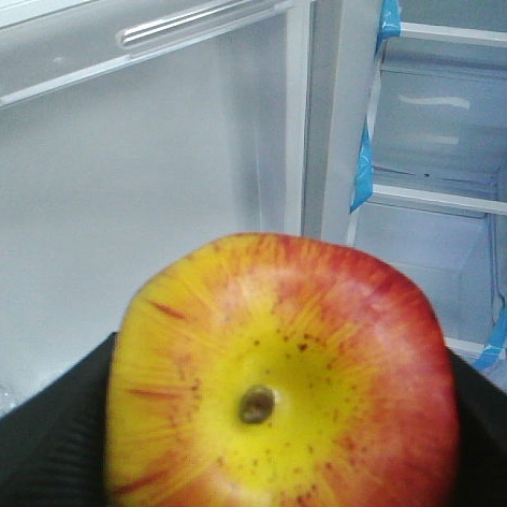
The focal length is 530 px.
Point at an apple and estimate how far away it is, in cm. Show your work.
Position in the image: (281, 384)
Opposite edges: (111, 374), (451, 374)
Size in the image = 451 - 111 = 340 px
True size: about 5.9 cm
Distance = focal length * true size / size in the image = 530 * 5.9 / 340 = 9.2 cm
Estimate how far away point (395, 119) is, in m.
1.104
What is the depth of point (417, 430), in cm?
8.6
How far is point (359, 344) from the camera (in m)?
0.091
